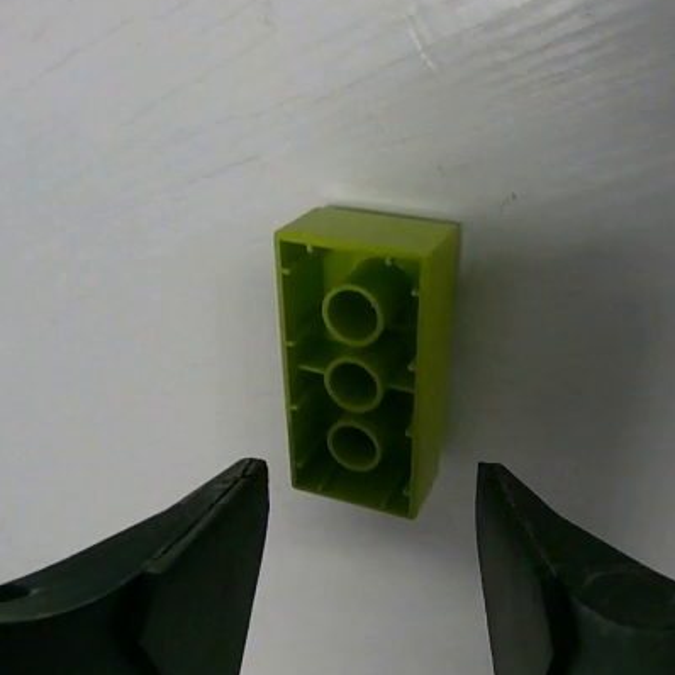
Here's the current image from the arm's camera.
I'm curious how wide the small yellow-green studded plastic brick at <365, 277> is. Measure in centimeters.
About 3.6 cm

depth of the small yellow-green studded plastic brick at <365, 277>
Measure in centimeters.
About 12.8 cm

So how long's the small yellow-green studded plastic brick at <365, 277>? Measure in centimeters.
About 6.5 cm

